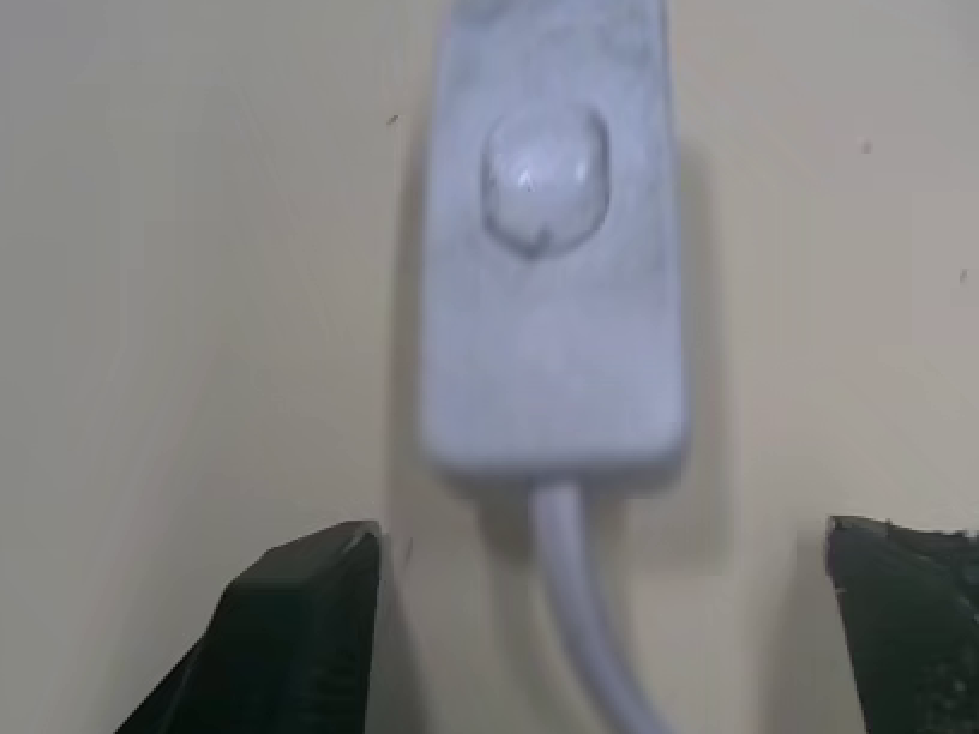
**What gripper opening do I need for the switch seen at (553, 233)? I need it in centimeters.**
About 1.3 cm, judging by the image.

